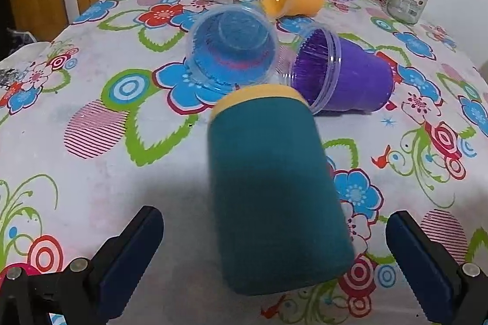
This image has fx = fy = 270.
the purple cup at (334, 74) estimated length = 9.3 cm
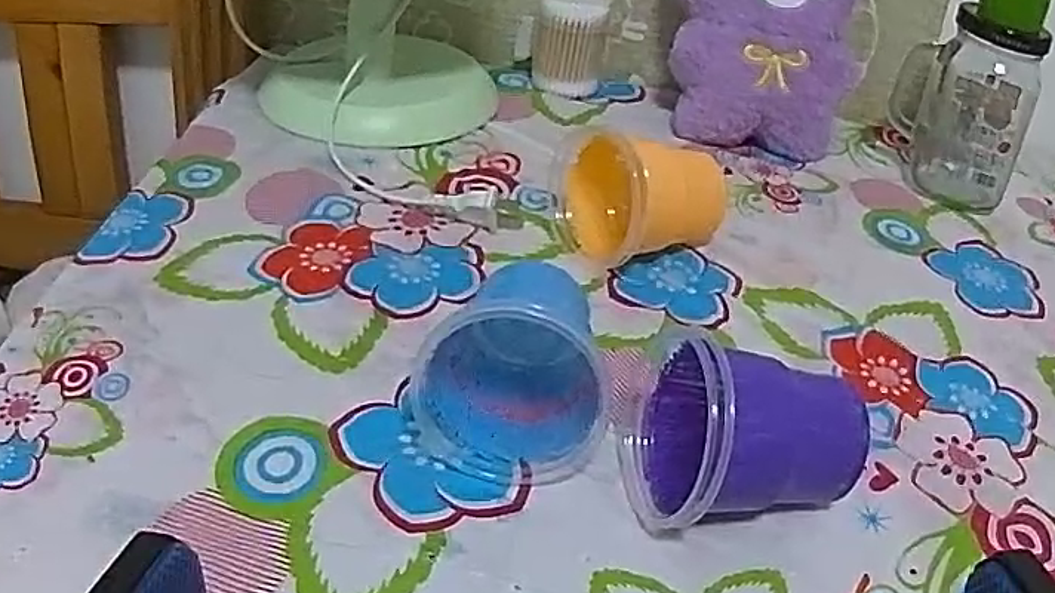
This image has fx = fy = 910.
the orange cup at (628, 199) estimated length = 9.2 cm
